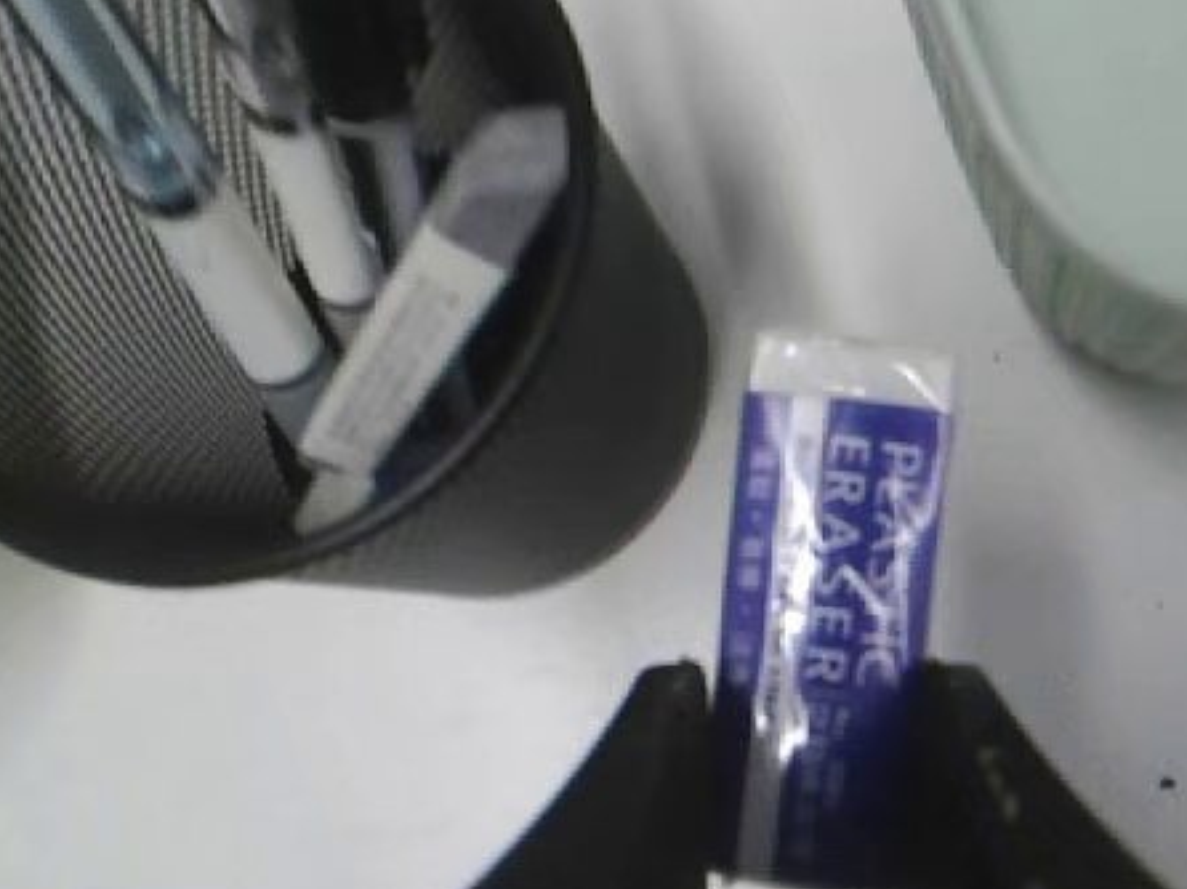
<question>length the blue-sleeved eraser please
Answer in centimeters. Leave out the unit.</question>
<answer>4.9</answer>
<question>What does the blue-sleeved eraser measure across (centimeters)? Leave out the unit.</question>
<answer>1.9</answer>
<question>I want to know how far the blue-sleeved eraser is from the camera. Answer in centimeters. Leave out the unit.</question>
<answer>11.9</answer>
